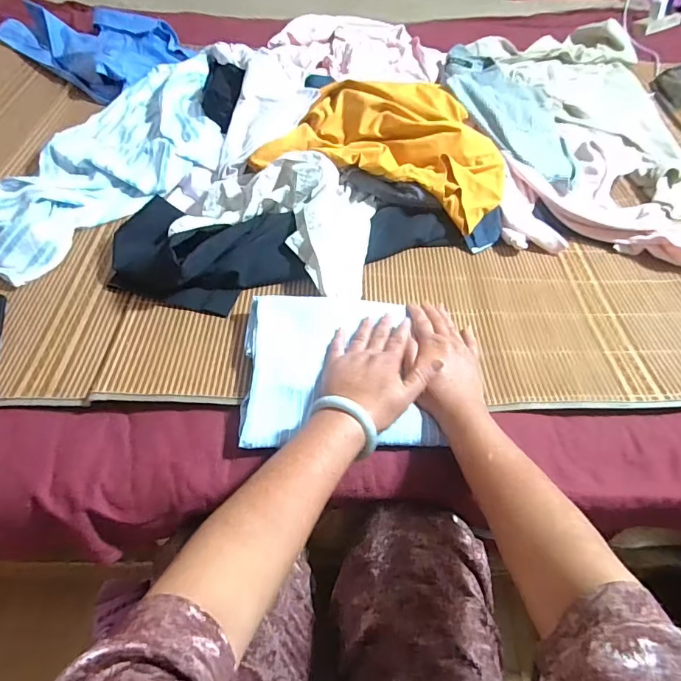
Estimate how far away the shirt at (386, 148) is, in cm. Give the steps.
Opposite edges: (277, 139), (498, 207)
Actual span ~ 37.7 cm
Span in pixels = sqrt((498 - 277)**2 + (207 - 139)**2) = 231 px
Focal length ~ 460 px
Depth = focal length * actual span / span in pixels = 460 * 37.7 / 231 = 75.1 cm
